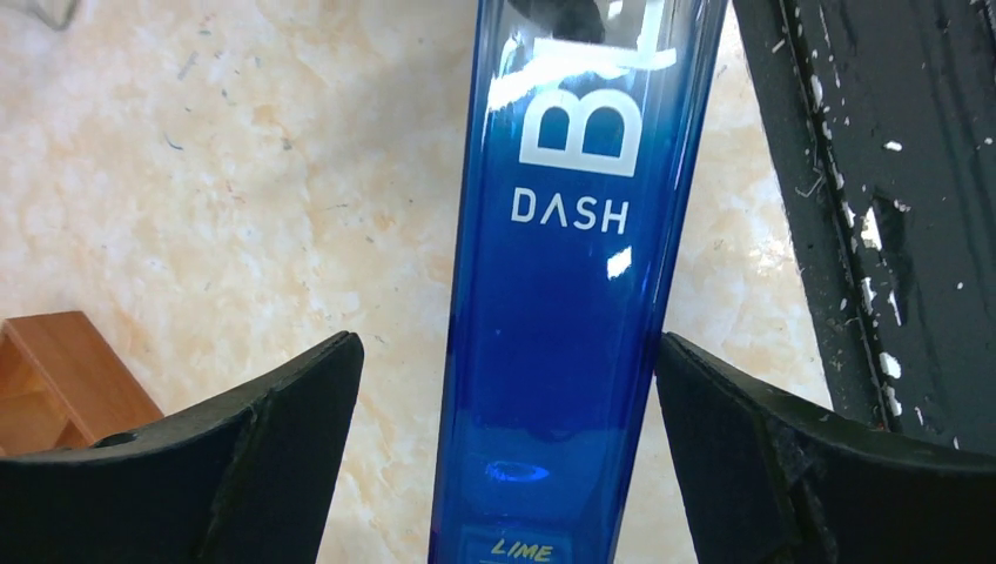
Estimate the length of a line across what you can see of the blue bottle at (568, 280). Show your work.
Real size ≈ 5.7 cm
Edges: (456, 270), (669, 290)
Apparent size = sqrt((669 - 456)^2 + (290 - 270)^2) = 214 px
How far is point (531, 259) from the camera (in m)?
0.13
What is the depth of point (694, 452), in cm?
11.8
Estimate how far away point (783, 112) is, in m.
0.23
